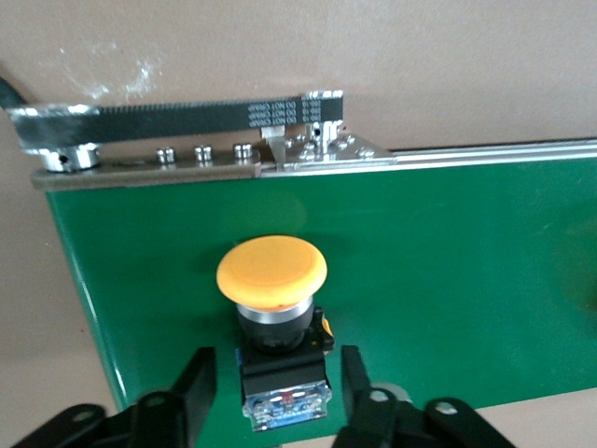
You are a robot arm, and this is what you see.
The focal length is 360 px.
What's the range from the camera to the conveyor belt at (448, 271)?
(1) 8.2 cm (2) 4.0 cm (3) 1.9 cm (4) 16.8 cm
4
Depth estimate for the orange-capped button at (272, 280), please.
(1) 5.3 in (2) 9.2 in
1
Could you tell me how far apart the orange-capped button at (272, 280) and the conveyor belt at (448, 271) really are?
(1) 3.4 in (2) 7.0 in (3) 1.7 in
1
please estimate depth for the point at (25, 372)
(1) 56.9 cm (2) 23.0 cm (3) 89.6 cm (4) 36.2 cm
2
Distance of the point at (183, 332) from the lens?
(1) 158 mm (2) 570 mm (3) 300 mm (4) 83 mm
1
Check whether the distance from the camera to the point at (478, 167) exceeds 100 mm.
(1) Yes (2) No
1
